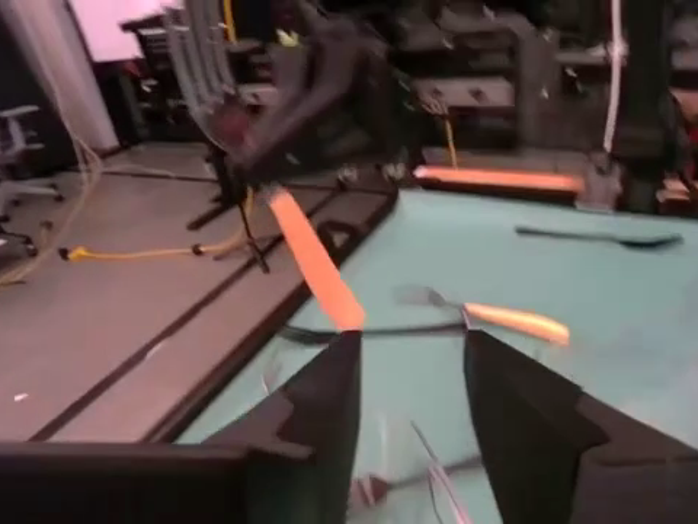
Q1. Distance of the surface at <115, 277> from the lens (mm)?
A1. approximately 2552 mm

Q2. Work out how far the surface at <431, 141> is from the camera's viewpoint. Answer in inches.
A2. approximately 9.3 in

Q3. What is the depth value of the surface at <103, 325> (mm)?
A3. approximately 2159 mm

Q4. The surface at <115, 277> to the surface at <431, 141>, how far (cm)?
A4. approximately 265.1 cm

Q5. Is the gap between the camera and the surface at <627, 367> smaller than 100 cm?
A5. yes

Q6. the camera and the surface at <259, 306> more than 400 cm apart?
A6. no

